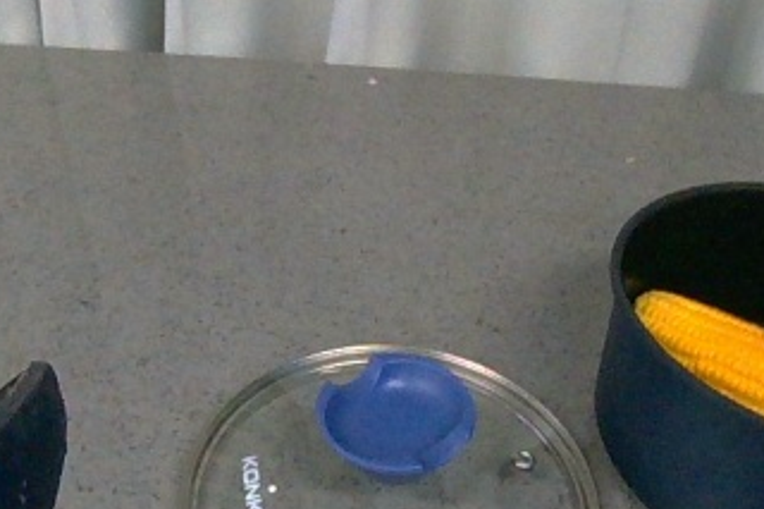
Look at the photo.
- the corn offset from the fingertips along pointing direction (centimeters): 21
- L/R of the corn w.r.t. gripper: right
